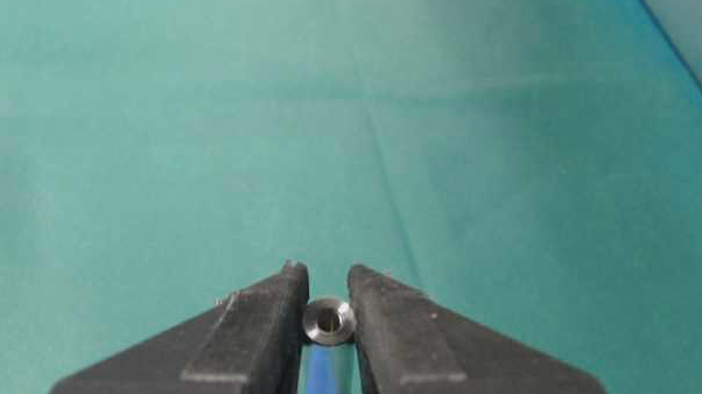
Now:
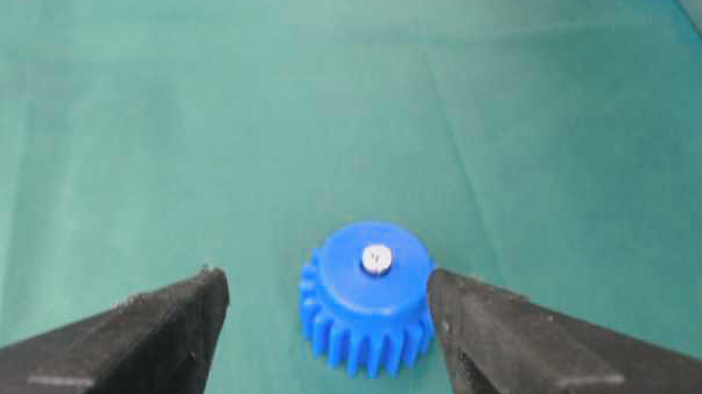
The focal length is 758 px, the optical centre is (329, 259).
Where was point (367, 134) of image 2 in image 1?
[292, 231]
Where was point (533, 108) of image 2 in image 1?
[508, 193]
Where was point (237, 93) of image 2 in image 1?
[115, 170]
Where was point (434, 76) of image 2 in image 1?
[380, 146]
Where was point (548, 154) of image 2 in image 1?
[529, 259]
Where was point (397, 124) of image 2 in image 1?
[331, 215]
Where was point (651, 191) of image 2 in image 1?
[662, 313]
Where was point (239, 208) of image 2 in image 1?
[109, 347]
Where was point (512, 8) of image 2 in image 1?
[476, 54]
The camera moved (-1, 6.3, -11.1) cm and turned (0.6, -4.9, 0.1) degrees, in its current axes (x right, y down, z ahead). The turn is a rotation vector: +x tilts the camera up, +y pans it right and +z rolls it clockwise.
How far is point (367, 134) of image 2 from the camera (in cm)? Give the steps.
Same point in image 1: (292, 231)
Lens distortion: small
With the camera's turn undone = (292, 231) rotated by (-0.6, 4.9, -0.1) degrees = (357, 239)
Shift in y = 239 − 134 = 105 px
Pixels from centre = 239 − 259 = -20 px
Depth = (focal length × move down − pixels from centre × move ahead) ÷ shift = (758 × 6.3 − (-20) × (-11.1)) ÷ 105 = (4775.4 − 222) ÷ 105 = 4553.4 ÷ 105 = 43.4 cm
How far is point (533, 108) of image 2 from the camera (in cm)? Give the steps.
Same point in image 1: (508, 193)
Lens distortion: small
With the camera's turn undone = (508, 193) rotated by (-0.6, 4.9, -0.1) degrees = (578, 199)
Shift in y = 199 − 108 = 91 px
Pixels from centre = 199 − 259 = -60 px
Depth = (focal length × move down − pixels from centre × move ahead) ÷ shift = (758 × 6.3 − (-60) × (-11.1)) ÷ 91 = (4775.4 − 666) ÷ 91 = 4109.4 ÷ 91 = 45.2 cm
